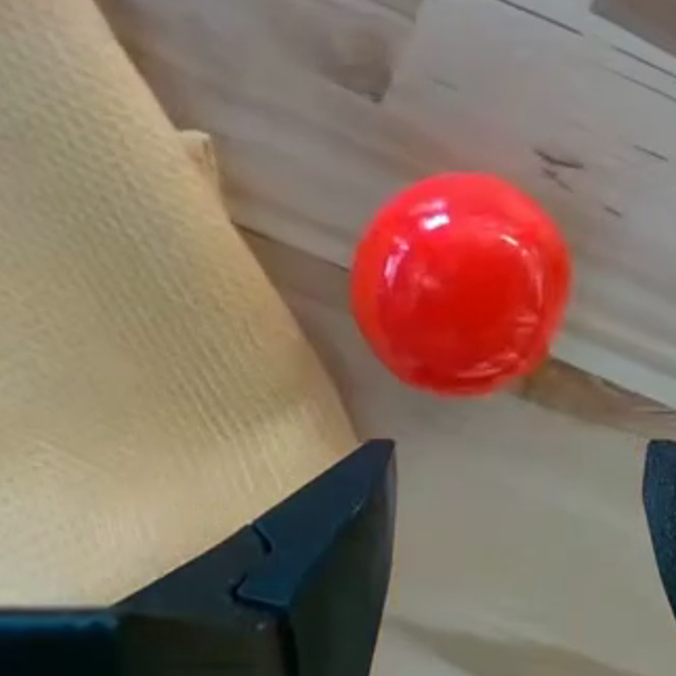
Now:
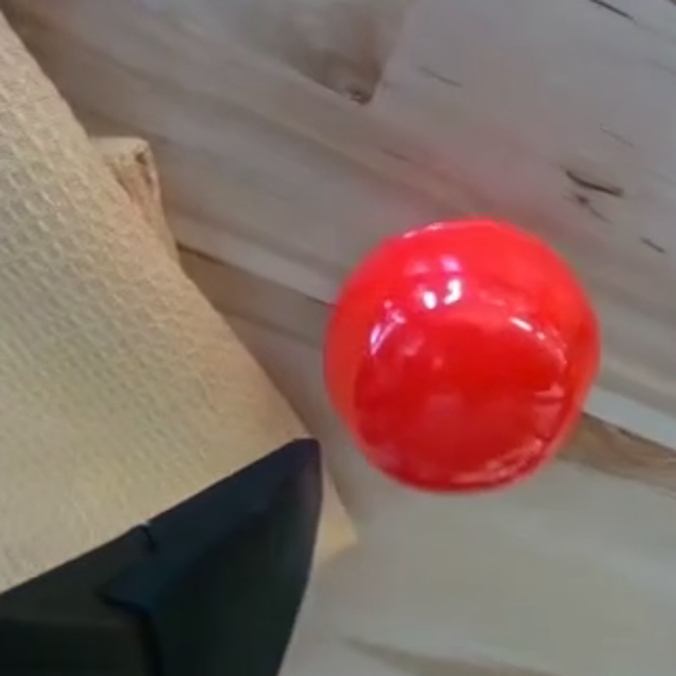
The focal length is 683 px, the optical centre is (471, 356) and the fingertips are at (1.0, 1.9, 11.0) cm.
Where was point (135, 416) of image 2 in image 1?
[192, 360]
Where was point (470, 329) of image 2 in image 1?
[468, 245]
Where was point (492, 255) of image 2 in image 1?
[482, 194]
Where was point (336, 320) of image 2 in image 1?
[358, 262]
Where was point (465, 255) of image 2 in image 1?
[459, 194]
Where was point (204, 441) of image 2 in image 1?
[245, 374]
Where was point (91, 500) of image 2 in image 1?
[149, 438]
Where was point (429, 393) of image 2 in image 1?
[435, 303]
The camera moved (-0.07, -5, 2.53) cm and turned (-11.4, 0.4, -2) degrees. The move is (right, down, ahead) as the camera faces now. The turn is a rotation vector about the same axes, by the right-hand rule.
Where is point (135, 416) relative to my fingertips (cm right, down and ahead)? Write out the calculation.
In image 1: (192, 360)
Lens distortion: small
Corrected for the turn = (192, 360) rotated by (11.4, -0.4, 2) degrees = (183, 212)
Disparity in y = 212 - 416 = -204 px
Pixels from centre = 212 - 356 = -144 px
Depth = (focal length · move down - pixels from centre · move ahead) / disparity = (683 · (-5) - (-144) · 2.53) / (-204) = (-3415 - (-364.32)) / (-204) = -3050.68 / (-204) = 15.0 cm
Right of the camera = (x - centre x) · depth / focal length = (135 - 471) · 15.0 / 683 = -7.4 cm
Down from the camera = (y - centre y) · depth / focal length = (416 - 356) · 15.0 / 683 = 1.3 cm
Offset = (right, down, depth) - fingertips = (-7.4, 1.3, 15.0) - (1.0, 1.9, 11.0) = (-8.4, -0.6, 4.0) cm
Between the fingers? no
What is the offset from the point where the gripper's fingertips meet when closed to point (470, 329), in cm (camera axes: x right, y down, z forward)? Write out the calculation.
In image 1: (468, 245)
Lens distortion: small
Corrected for the turn = (468, 245) rotated by (11.4, -0.4, 2) degrees = (469, 99)
Disparity in y = 99 - 329 = -230 px
Pixels from centre = 99 - 356 = -257 px
Depth = (focal length · move down - pixels from centre · move ahead) / disparity = (683 · (-5) - (-257) · 2.53) / (-230) = (-3415 - (-650.21)) / (-230) = -2764.79 / (-230) = 12.0 cm
Right of the camera = (x - centre x) · depth / focal length = (470 - 471) · 12.0 / 683 = 0.0 cm
Down from the camera = (y - centre y) · depth / focal length = (329 - 356) · 12.0 / 683 = -0.5 cm
Offset = (right, down, depth) - fingertips = (0.0, -0.5, 12.0) - (1.0, 1.9, 11.0) = (-1.0, -2.4, 1.0) cm
Between the fingers? no
